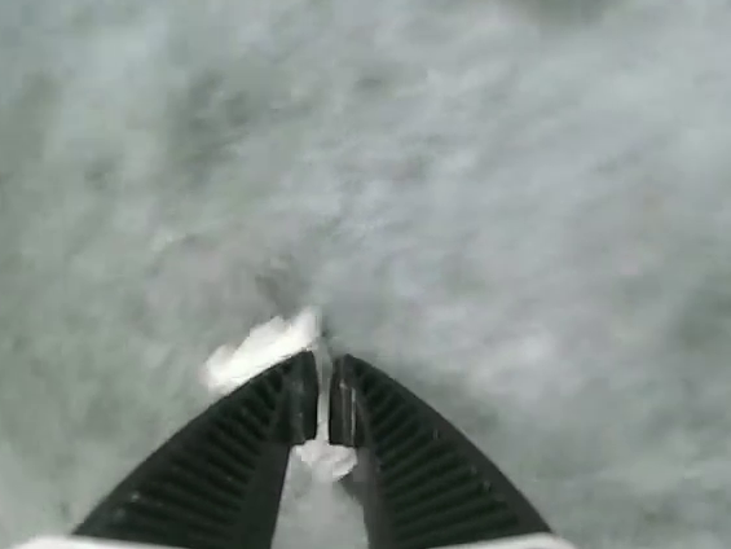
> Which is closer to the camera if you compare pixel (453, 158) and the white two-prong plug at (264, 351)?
pixel (453, 158)
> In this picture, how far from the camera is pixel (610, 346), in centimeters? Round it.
11 cm
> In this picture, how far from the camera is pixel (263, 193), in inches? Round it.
5 in
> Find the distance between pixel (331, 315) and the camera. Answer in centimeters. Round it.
12 cm
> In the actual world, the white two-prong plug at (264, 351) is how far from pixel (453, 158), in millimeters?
61 mm
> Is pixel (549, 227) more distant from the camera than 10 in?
no
